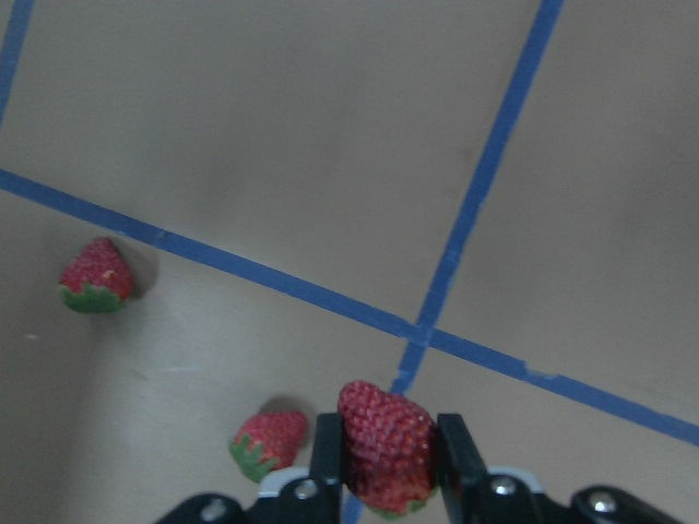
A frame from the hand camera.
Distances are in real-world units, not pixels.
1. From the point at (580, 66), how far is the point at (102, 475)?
31.7 centimetres
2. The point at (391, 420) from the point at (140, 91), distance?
20.2 centimetres
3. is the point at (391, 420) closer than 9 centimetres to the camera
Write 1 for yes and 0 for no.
0
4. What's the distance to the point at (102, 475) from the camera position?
27.0 centimetres
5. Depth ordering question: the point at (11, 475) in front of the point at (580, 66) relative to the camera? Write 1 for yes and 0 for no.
0
